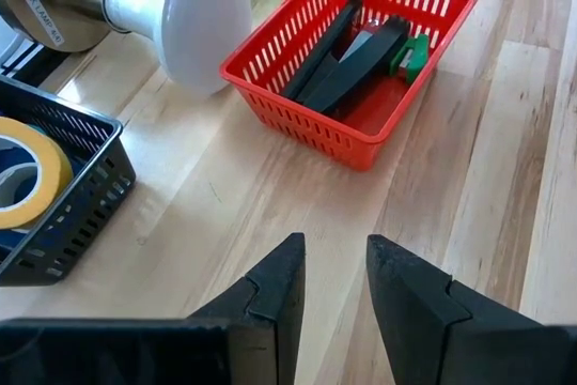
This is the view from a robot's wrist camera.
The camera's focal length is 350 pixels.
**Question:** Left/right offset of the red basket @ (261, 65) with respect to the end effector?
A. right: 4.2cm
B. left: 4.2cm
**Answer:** B

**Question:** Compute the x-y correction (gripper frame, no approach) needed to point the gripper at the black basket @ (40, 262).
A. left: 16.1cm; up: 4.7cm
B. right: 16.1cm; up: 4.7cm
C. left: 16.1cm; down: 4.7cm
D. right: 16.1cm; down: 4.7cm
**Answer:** C

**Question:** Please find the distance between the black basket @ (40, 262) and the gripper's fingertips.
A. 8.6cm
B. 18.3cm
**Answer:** B

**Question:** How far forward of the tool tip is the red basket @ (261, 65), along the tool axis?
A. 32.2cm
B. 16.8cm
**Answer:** B

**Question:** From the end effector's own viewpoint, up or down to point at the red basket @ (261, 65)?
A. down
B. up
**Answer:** B

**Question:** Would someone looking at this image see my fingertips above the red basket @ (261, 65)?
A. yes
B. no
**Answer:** B

